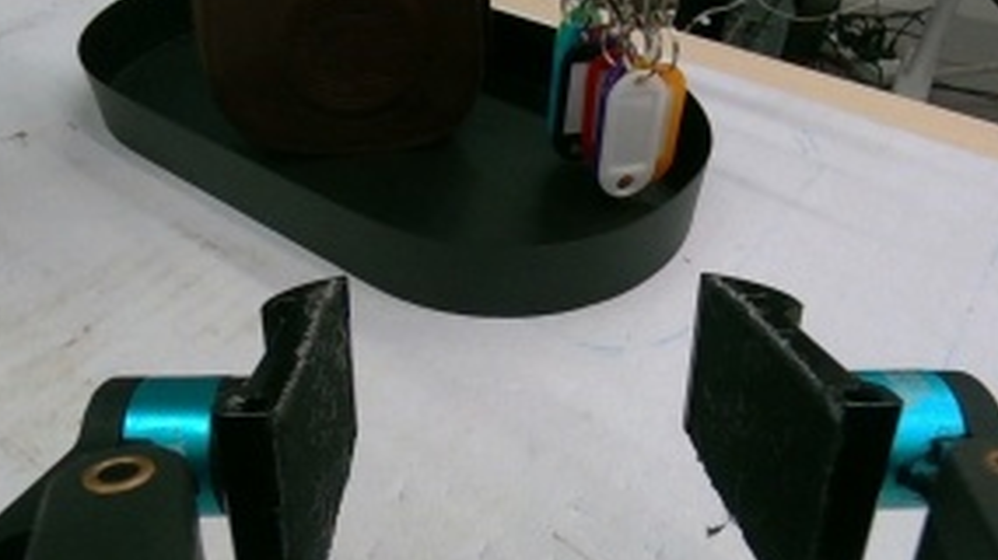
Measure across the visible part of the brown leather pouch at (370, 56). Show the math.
Physical span ≈ 10.5 cm
Edges: (204, 56), (481, 56)
Span in pixels = 481 − 204 = 277 px
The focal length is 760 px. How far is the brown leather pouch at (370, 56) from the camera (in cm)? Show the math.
Distance = focal length × physical span / span in pixels = 760 × 10.5 / 277 = 28.8 cm
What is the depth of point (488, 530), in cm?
20.1
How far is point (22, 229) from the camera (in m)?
0.292
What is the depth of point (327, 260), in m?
0.276
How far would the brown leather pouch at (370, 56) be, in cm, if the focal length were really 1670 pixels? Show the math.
Distance = focal length × physical span / span in pixels = 1670 × 10.5 / 277 = 63.3 cm
